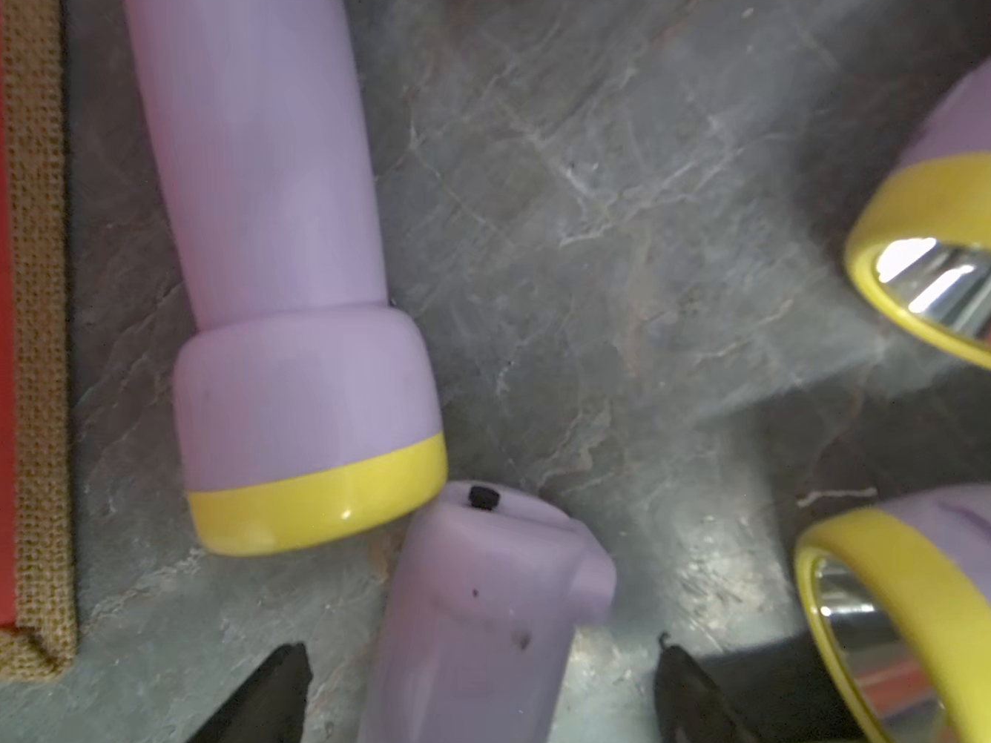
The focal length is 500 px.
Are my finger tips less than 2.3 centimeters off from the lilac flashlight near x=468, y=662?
Yes.
